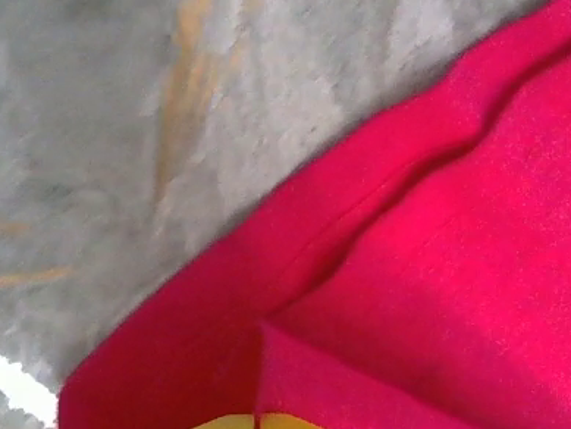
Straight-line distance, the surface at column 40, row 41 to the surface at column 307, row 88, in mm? About 51 millimeters.
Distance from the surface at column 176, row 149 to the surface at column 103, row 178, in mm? About 15 millimeters.
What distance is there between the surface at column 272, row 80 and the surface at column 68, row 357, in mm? About 72 millimeters.
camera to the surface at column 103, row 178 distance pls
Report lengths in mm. About 110 millimeters.
